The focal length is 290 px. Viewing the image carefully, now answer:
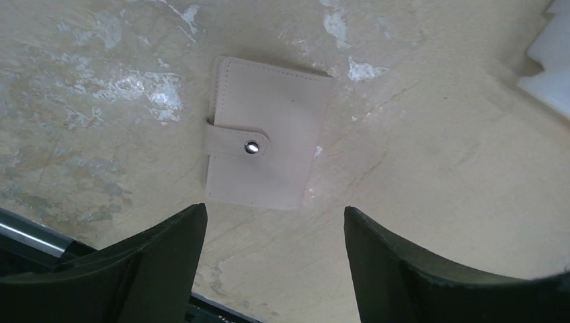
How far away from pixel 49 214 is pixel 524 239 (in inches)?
17.44

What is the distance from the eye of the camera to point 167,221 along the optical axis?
0.12 m

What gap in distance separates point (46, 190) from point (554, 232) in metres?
0.47

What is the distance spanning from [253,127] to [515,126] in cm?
21.7

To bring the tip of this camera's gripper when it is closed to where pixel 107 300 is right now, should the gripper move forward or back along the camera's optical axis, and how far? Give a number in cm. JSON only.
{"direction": "back", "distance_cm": 8.2}

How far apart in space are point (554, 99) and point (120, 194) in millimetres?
321

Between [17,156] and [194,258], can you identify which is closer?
[194,258]

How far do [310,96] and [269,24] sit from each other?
5.3 cm

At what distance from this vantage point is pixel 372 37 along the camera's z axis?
7.66 inches

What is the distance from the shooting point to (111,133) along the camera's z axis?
0.20 m

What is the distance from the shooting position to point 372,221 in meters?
0.12

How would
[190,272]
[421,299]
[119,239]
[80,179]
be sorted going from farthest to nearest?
[119,239], [80,179], [190,272], [421,299]

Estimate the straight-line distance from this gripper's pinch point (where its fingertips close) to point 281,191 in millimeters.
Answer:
70

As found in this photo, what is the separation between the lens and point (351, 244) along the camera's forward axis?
130 millimetres

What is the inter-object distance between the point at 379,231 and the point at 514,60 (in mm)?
200

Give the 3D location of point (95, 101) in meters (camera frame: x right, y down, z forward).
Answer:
(-0.130, -0.042, 0.191)

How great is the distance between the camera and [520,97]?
0.23 metres

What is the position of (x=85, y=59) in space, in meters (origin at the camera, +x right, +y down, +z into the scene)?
(-0.129, -0.066, 0.180)

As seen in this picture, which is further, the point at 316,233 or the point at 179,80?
the point at 316,233

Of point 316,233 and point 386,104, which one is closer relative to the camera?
point 386,104

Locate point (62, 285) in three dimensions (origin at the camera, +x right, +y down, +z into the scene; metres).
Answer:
(-0.043, 0.023, 0.054)

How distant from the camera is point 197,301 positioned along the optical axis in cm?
28.3

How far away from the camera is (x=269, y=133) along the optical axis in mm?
195

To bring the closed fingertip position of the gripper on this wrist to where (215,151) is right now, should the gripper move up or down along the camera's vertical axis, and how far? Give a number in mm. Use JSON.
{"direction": "up", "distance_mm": 33}

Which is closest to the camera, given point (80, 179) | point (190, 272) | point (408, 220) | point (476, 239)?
point (190, 272)

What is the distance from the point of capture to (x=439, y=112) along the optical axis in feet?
0.74

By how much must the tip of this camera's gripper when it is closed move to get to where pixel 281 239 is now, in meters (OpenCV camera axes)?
(0.001, 0.044, 0.113)
